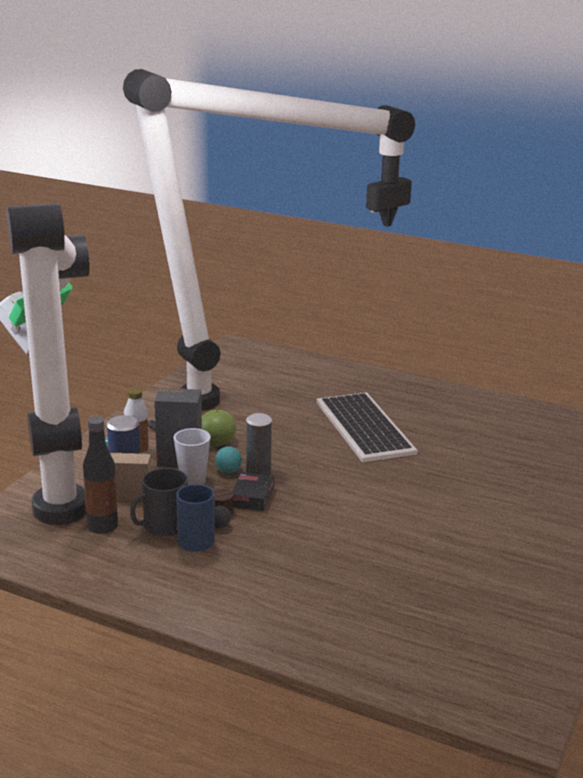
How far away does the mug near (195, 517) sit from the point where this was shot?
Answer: The range from the camera to the mug near (195, 517) is 2.01 metres.
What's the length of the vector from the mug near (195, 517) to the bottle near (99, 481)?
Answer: The distance from the mug near (195, 517) to the bottle near (99, 481) is 0.20 metres.
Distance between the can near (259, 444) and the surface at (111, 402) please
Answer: Taking depth into account, the can near (259, 444) and the surface at (111, 402) are 2.42 metres apart.
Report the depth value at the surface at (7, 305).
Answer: In camera coordinates, the surface at (7, 305) has a depth of 2.35 metres.
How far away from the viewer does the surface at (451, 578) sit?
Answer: The camera sees the surface at (451, 578) at a depth of 1.98 metres.
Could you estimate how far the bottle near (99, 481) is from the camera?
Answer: The camera sees the bottle near (99, 481) at a depth of 2.04 metres.
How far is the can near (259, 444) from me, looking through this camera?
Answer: The can near (259, 444) lies at roughly 2.25 metres from the camera.
